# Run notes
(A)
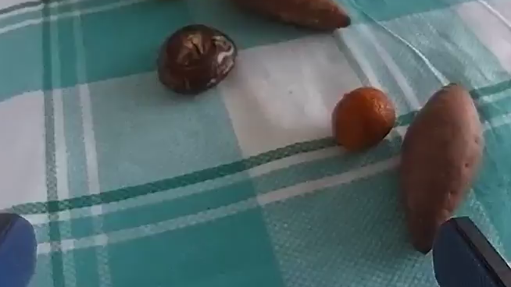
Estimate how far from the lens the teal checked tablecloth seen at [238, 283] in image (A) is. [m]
0.196m.
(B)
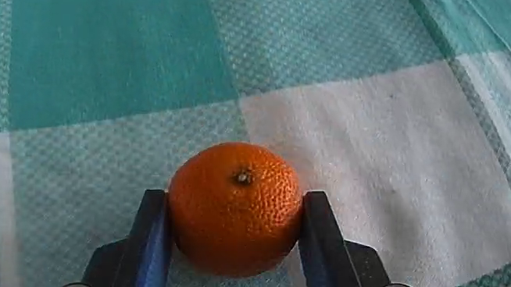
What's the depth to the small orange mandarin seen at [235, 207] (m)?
0.104m.
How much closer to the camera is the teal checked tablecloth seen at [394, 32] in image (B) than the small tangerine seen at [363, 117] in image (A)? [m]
0.049m.
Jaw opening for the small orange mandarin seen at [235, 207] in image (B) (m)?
0.031m.
